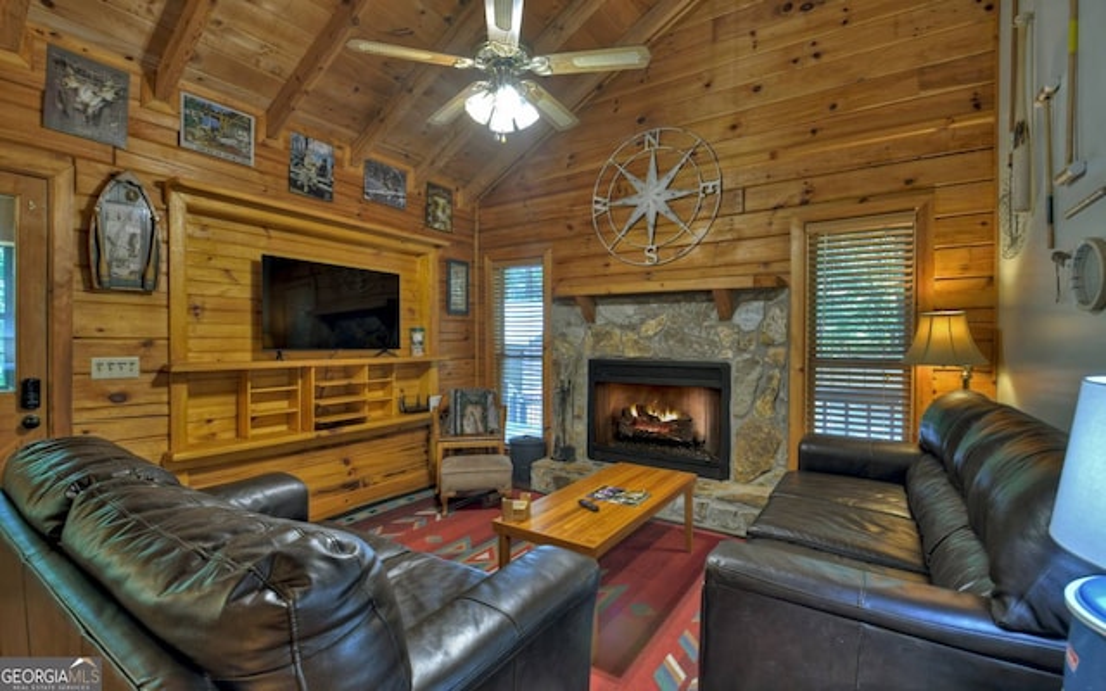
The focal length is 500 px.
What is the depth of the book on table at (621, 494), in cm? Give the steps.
Edges: (590, 493), (647, 498)
Actual span ≈ 30.7 cm
Apparent span = sqrt((647 - 590)^2 + (498 - 493)^2) = 57 px
Depth = focal length * actual span / apparent span = 500 * 30.7 / 57 = 269.3 cm
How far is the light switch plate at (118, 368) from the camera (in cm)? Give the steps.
Edges: (90, 368), (140, 367)
Actual span ≈ 26.7 cm
Apparent span = sqrt((140 - 90)^2 + (368 - 367)^2) = 50 px
Depth = focal length * actual span / apparent span = 500 * 26.7 / 50 = 267.0 cm
